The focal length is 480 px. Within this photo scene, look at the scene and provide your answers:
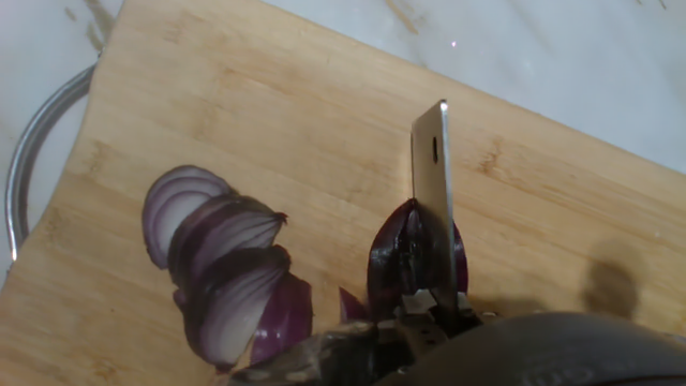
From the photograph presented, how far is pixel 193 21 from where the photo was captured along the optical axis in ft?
0.812

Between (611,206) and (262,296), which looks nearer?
(262,296)

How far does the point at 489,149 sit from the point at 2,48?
0.269 meters

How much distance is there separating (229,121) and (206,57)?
1.36 inches

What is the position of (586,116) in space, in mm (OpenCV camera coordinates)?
(128, -43, 264)

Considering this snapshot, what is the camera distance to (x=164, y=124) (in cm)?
24.8

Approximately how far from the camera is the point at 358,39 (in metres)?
0.266

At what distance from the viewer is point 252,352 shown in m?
0.227

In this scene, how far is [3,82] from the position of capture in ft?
0.874

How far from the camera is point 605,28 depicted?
0.869ft

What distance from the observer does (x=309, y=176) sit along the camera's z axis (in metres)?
0.247

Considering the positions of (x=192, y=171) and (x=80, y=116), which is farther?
(x=80, y=116)

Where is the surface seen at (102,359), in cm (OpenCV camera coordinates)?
(-12.6, 8.3, 24.8)

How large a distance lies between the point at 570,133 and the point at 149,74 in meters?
0.215

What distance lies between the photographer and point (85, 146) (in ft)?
0.816

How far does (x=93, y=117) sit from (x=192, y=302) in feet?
0.366

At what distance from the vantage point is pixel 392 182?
0.247 metres

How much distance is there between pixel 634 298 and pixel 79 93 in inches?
12.17

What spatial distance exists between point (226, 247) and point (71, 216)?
0.301ft

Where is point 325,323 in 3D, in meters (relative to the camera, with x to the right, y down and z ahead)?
(-0.013, 0.065, 0.248)
